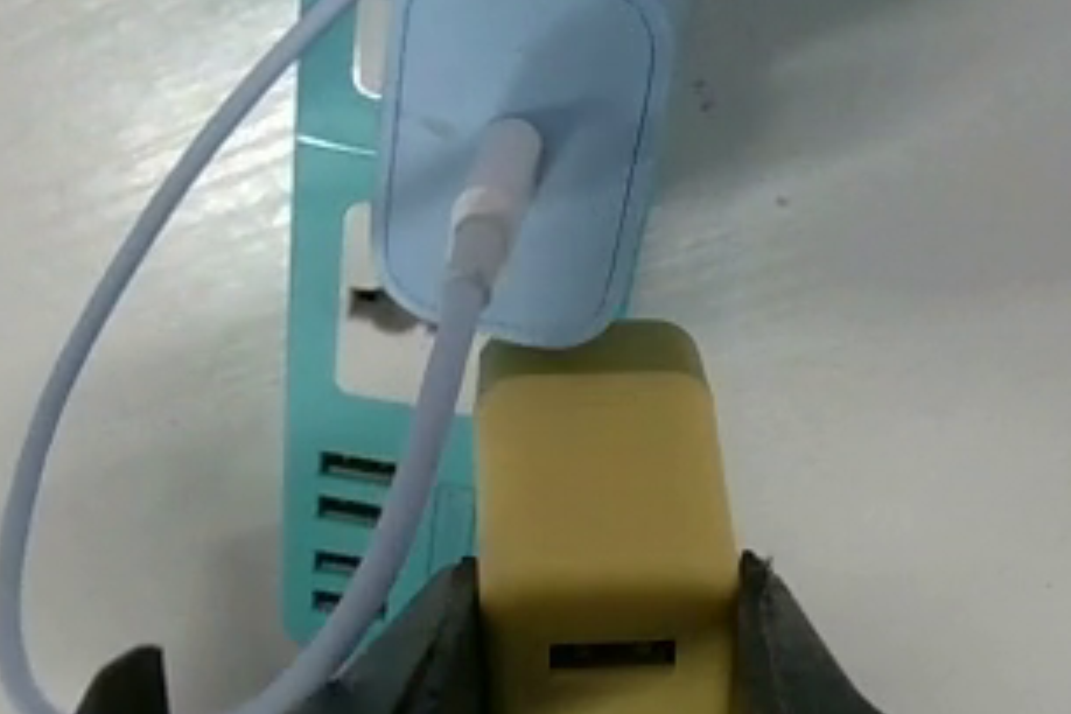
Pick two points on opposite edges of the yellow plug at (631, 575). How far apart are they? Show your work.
True size ≈ 2.5 cm
Edges: (480, 580), (735, 573)
Size in pixels = sqrt((735 - 480)^2 + (580 - 573)^2) = 255 px
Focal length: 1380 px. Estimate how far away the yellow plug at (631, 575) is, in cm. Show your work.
Depth = focal length * true size / size in pixels = 1380 * 2.5 / 255 = 13.5 cm
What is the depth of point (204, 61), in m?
0.208
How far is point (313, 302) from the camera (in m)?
0.199
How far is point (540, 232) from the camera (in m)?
0.141
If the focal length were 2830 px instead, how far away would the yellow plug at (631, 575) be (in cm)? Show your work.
Depth = focal length * true size / size in pixels = 2830 * 2.5 / 255 = 27.7 cm
